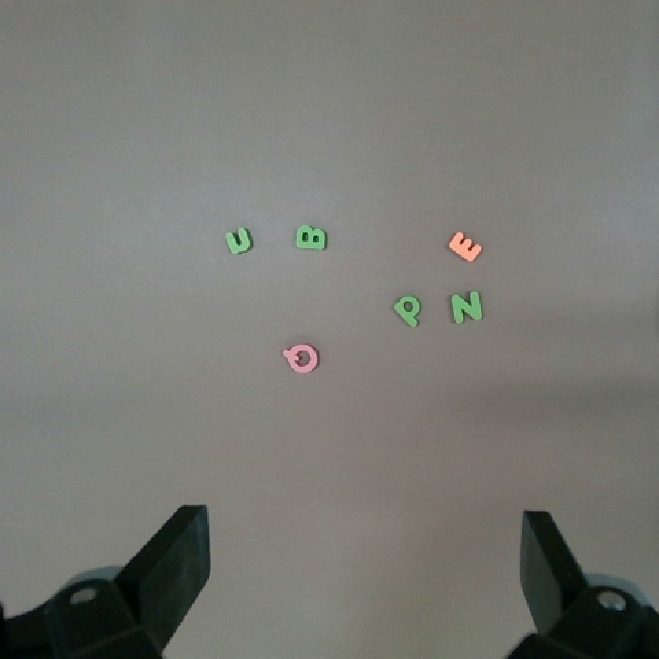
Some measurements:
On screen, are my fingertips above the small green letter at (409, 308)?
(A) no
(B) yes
A
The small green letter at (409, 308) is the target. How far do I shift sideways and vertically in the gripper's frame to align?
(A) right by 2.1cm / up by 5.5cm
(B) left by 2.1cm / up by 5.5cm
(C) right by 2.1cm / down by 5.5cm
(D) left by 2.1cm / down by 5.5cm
A
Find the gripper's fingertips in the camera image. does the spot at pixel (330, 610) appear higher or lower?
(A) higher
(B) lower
B
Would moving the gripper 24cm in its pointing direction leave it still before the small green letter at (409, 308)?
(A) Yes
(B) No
A
